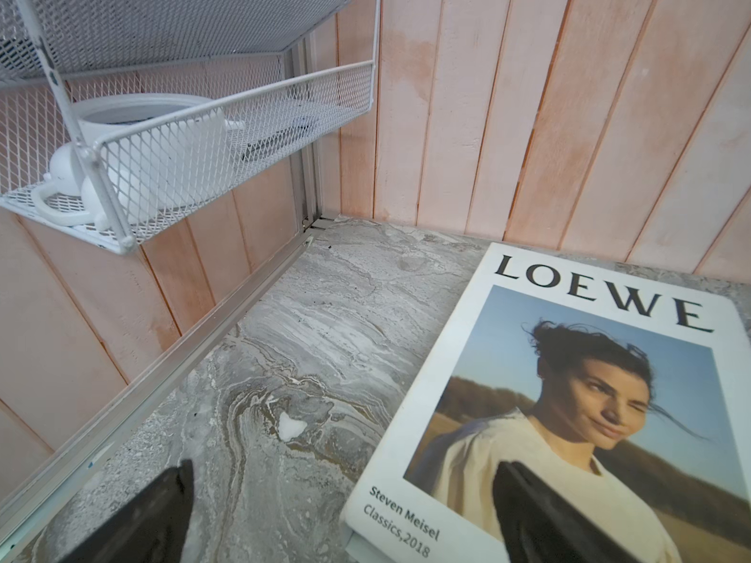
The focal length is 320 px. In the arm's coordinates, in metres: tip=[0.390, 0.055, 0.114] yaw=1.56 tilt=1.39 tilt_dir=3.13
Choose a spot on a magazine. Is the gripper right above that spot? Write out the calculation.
Magazine: at (585, 444)
Where the gripper would land: (349, 553)
Offset right in the image ~ 0.122 m
Offset up in the image ~ 0.040 m
Image right, in the arm's axes = (cos(yaw), sin(yaw)) = (cos(1.56), sin(1.56)) = (0.011, 1.000)
Image up, in the arm's axes = (-sin(yaw), cos(yaw)) = (-1.000, 0.011)
Move = offset right * image right + offset up * image up = 0.122 * (0.011, 1.000) + 0.040 * (-1.000, 0.011) = (-0.039, 0.122) m
Goal = tip + move = (0.390, 0.055) + (-0.039, 0.122) = (0.351, 0.177) m
Length of the move = sqrt((-0.039)**2 + 0.122**2) = 0.128 m
Lined up (within 0.02 m)? 0.128 >= 0.02, so no
